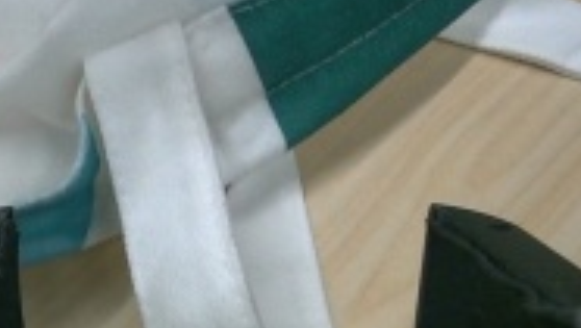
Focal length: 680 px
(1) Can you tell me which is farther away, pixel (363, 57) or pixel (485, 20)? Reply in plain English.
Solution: Pixel (485, 20), it's more distant.
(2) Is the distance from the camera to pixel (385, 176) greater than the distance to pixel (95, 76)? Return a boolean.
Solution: true
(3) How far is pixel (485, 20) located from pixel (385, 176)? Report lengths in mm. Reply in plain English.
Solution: Around 63 mm.
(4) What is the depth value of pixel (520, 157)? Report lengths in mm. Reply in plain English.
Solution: Close to 209 mm.
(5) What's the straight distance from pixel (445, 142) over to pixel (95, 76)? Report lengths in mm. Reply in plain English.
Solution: About 108 mm, straight-line.
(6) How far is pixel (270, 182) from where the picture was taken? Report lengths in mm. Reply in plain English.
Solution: Somewhere near 189 mm.
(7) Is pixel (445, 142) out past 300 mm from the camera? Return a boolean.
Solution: false
